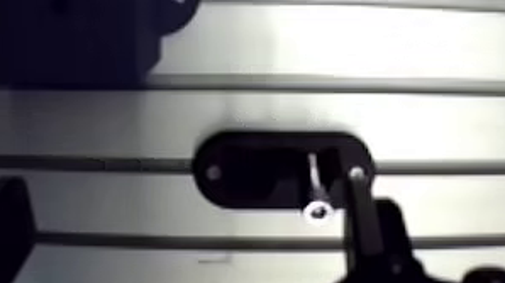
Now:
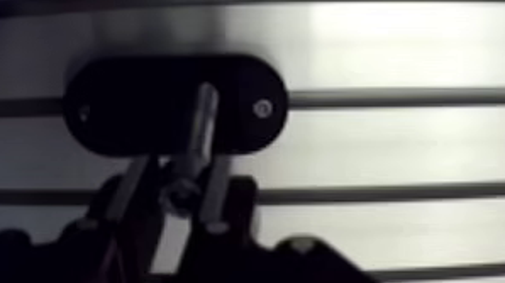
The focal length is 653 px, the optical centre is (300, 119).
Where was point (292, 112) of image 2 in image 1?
[376, 177]
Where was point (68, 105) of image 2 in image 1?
[198, 166]
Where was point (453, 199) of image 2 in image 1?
[487, 246]
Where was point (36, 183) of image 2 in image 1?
[153, 229]
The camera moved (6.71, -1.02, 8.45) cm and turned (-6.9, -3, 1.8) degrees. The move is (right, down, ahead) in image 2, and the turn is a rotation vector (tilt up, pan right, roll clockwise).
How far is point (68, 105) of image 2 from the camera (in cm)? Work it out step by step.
Match in image 1: (198, 166)
Lens distortion: too large to triangulate
Depth by eye ≈ 28.6 cm
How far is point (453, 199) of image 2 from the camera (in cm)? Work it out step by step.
Match in image 1: (487, 246)
Lens distortion: too large to triangulate
Depth by eye ≈ 31.9 cm
